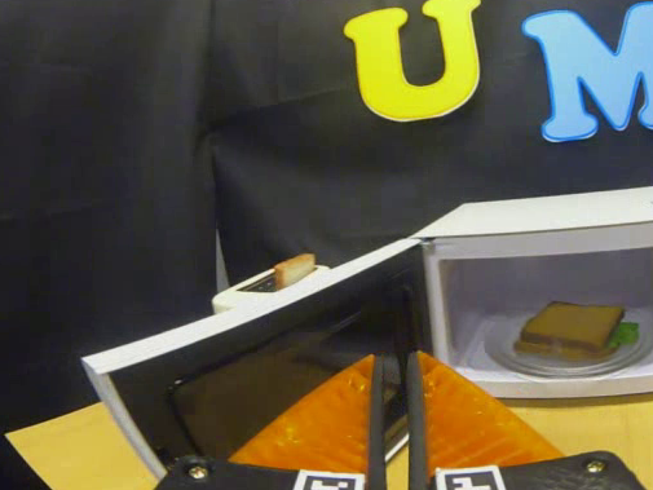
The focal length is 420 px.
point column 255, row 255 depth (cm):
117.0
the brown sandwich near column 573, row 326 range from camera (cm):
45.0
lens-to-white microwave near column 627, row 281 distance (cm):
52.0
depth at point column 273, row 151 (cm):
106.7
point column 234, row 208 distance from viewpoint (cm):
116.4
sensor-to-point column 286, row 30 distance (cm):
98.1
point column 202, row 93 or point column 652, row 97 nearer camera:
point column 652, row 97
